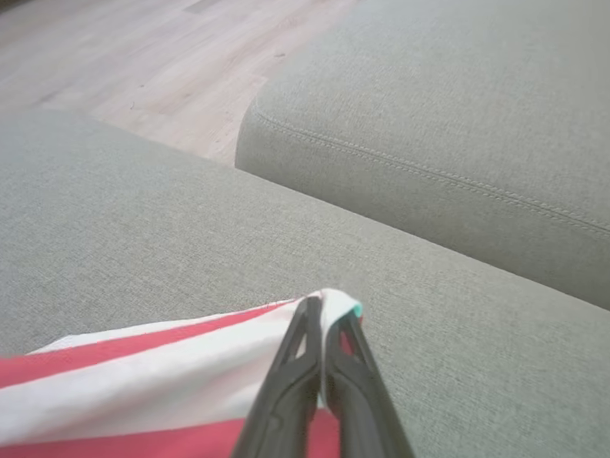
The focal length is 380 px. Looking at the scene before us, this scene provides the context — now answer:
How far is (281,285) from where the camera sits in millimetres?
254

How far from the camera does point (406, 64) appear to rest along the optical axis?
48.9cm

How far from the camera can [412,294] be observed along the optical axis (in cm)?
24.9

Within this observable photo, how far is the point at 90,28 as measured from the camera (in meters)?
1.587

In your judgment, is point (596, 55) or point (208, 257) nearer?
point (208, 257)

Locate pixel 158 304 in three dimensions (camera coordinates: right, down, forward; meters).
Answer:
(-0.095, 0.049, 0.244)

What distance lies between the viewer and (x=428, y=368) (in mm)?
206

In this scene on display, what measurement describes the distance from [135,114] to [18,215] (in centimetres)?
92.2

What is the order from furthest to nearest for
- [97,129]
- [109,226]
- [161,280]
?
[97,129] > [109,226] > [161,280]

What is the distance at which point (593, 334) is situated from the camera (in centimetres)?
22.9

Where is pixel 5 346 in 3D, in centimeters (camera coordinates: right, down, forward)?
(-18.4, 7.2, 22.8)

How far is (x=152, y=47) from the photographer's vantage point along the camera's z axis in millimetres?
1437

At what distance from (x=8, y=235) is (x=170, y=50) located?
1299 millimetres

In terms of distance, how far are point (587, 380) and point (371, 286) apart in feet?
0.451

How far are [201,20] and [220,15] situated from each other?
8.6cm

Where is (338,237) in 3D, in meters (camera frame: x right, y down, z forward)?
(0.026, 0.007, 0.293)

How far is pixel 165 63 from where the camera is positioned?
1352 millimetres

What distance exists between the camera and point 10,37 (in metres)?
1.582

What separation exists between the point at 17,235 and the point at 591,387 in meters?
0.408

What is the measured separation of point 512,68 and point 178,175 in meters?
0.407

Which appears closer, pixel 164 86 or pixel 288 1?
pixel 164 86

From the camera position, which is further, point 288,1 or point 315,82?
point 288,1

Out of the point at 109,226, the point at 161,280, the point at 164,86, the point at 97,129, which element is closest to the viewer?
the point at 161,280
